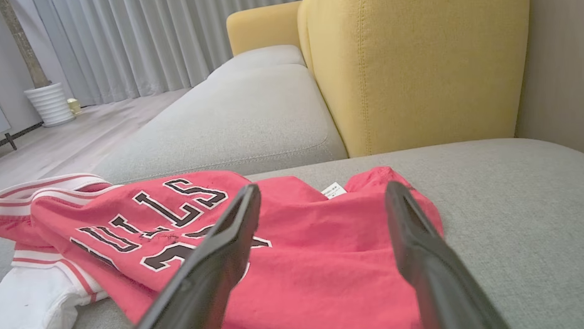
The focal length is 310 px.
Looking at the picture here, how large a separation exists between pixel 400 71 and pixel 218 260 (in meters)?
0.483

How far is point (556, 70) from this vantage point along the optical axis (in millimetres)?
446

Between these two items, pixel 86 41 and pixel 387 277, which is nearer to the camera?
pixel 387 277

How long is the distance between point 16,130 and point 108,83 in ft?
3.604

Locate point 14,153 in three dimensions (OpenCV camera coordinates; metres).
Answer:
(-2.099, -0.083, 2.457)

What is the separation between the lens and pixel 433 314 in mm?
67

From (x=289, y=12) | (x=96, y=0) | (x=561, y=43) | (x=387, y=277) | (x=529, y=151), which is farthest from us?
(x=96, y=0)

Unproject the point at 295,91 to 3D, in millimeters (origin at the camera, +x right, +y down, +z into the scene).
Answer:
(13, -224, 954)

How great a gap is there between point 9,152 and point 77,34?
170.3 centimetres

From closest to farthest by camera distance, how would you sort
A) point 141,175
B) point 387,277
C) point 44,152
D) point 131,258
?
point 387,277 → point 131,258 → point 141,175 → point 44,152

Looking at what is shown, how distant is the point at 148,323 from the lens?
6.2 cm

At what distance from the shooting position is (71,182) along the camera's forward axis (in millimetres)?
338

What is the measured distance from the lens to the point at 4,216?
31.9 cm

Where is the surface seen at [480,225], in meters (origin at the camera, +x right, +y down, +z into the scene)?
(0.164, 0.053, 0.254)

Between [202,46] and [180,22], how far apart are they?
0.322m

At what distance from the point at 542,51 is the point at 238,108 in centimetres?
64.6

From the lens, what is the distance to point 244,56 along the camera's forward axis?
2254 millimetres

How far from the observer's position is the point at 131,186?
1.073ft

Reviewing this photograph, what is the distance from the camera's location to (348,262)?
0.703 feet

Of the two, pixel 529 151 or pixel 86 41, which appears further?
pixel 86 41

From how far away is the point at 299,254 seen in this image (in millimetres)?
224

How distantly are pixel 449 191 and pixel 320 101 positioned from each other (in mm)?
647

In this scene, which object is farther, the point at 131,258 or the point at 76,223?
the point at 76,223
